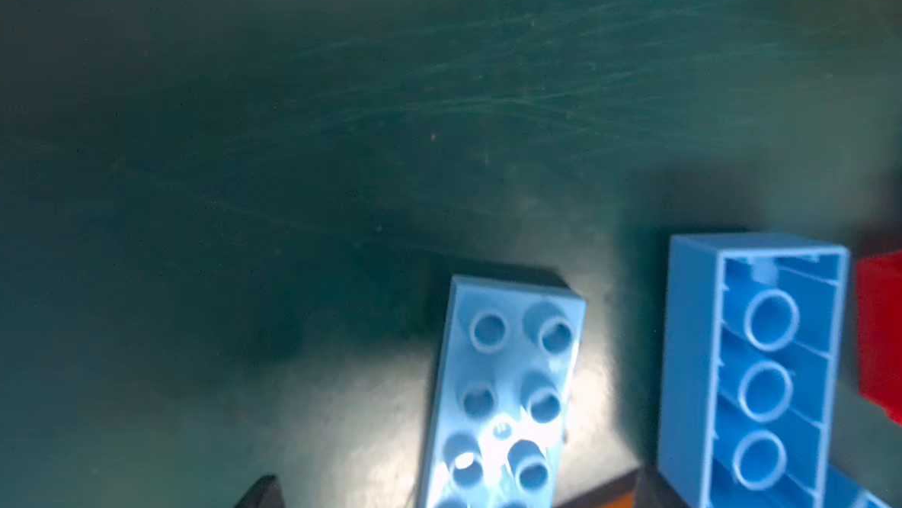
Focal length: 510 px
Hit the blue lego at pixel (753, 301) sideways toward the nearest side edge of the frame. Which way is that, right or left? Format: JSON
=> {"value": "right"}
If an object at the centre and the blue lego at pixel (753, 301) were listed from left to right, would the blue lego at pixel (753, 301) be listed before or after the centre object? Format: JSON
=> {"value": "after"}
